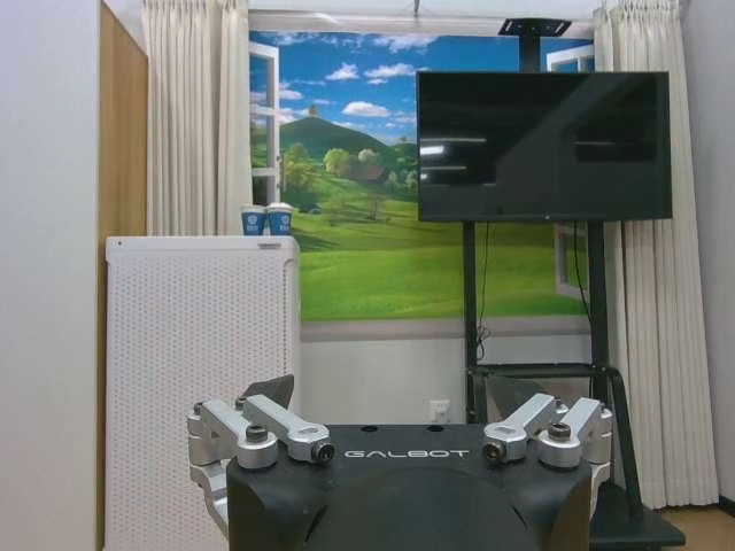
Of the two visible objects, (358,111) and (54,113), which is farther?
(358,111)

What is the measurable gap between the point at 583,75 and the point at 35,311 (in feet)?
6.690

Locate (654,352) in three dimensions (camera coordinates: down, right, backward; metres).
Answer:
(0.281, 1.149, -1.811)

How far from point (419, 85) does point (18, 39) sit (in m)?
1.272

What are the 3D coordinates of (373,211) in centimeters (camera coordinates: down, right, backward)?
(-30.0, 2.1, -190.5)

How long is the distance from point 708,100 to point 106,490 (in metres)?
2.595

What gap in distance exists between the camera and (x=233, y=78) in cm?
175.8

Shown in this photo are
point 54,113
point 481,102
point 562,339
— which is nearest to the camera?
point 54,113

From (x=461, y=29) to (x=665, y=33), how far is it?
2.772 feet

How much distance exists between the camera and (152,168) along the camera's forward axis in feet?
5.593

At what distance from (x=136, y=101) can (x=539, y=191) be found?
1507mm

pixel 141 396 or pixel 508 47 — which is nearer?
pixel 141 396

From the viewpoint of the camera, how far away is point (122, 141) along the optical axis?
151.1 cm

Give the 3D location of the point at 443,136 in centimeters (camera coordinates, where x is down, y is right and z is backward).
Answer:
(-54.8, 28.0, -168.3)

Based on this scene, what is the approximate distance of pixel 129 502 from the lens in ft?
4.406

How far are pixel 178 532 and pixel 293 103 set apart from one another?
63.66 inches

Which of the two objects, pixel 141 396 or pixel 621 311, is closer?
pixel 141 396

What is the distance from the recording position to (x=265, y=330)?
138.0cm

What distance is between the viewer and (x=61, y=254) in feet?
4.383

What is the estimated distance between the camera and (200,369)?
1.364 metres

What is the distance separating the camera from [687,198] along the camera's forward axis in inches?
72.57

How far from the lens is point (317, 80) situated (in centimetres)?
190.6

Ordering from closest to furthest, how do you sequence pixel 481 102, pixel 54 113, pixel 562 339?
pixel 54 113, pixel 481 102, pixel 562 339
